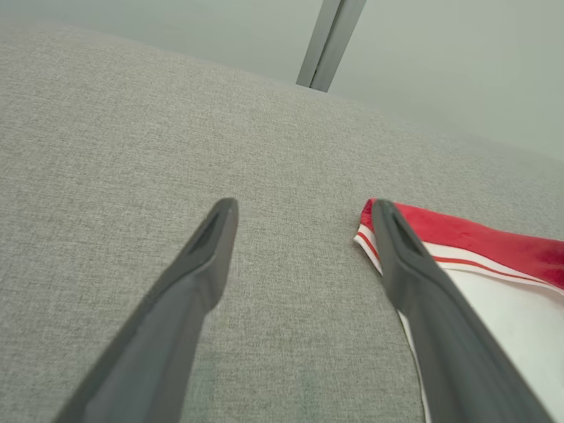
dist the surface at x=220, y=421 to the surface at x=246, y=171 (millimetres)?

157 millimetres

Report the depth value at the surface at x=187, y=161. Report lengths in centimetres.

23.7 centimetres

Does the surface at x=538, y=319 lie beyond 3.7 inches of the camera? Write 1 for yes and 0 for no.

1

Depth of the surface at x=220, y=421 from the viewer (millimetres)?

143 millimetres

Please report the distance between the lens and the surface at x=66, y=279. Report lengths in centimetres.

16.1 centimetres

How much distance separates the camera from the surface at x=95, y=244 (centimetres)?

17.7 centimetres

